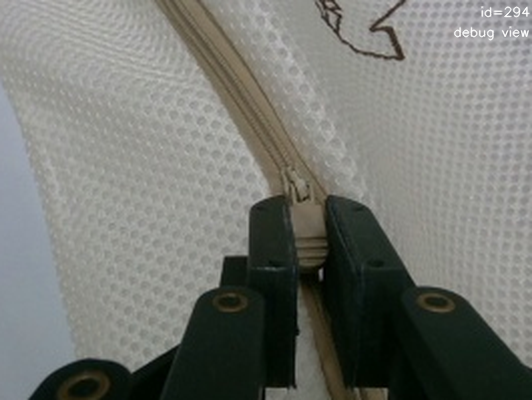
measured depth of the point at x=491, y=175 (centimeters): 14.9
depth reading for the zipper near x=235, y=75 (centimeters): 10.7
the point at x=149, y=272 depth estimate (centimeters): 10.7
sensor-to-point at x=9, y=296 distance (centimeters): 15.8
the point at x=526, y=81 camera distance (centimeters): 15.6
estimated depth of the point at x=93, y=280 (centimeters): 11.6
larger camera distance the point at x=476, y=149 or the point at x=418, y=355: point at x=476, y=149
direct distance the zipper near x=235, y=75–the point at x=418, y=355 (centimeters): 7.5
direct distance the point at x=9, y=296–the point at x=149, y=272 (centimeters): 8.4
